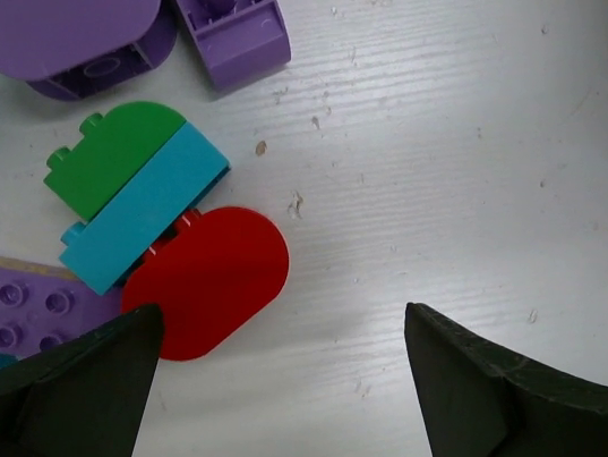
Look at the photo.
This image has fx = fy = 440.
**Question:** For a grab at the centre of this view, which way should the robot correct to get the purple brick at x=26, y=306, right or left?
**Answer:** left

**Question:** Is the purple brick at x=26, y=306's pixel column index in the image lower than the cyan block at x=187, y=167's?
**Answer:** yes

